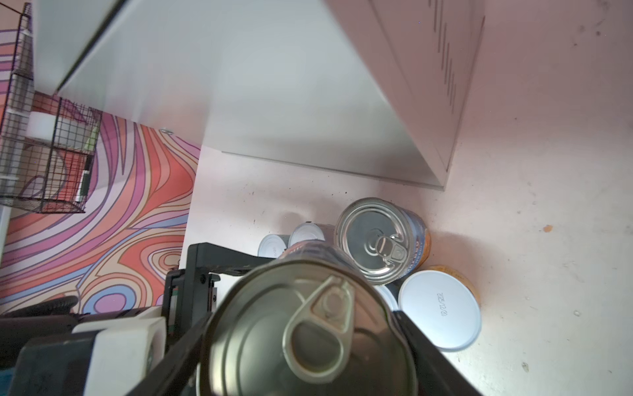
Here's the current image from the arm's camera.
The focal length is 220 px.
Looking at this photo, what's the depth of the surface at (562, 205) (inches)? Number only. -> 9.0
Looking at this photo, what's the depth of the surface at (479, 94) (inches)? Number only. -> 11.2
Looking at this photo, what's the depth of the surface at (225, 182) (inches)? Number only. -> 24.2
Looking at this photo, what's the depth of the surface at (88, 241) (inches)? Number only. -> 23.4
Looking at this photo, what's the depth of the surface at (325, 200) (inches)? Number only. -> 16.0
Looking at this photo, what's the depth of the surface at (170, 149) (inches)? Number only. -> 28.3
